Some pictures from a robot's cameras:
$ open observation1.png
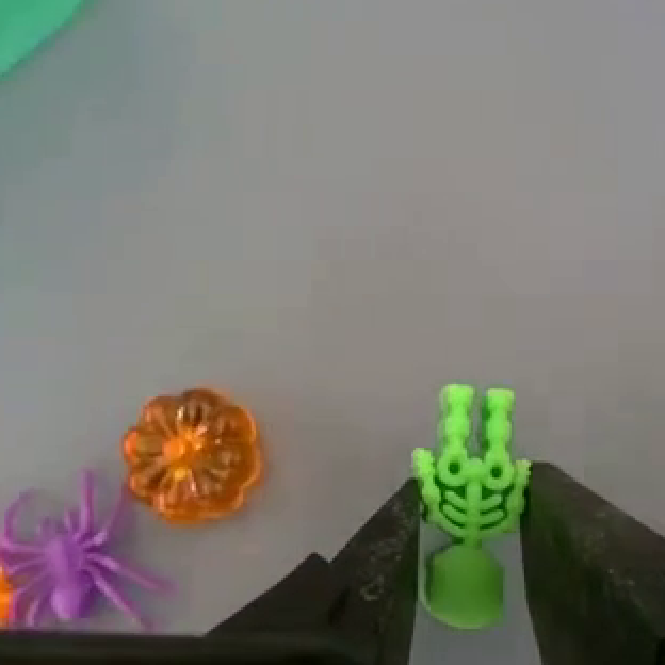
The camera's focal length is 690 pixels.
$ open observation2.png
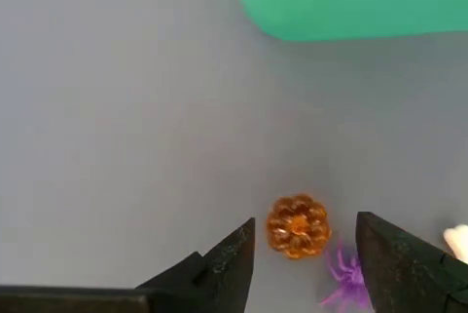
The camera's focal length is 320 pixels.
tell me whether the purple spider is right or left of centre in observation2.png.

right

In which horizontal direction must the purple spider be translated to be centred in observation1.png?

right

